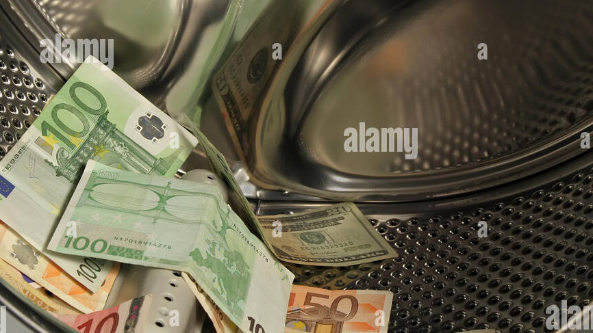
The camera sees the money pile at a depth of 586 mm.
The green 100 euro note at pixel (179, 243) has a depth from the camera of 578 mm.
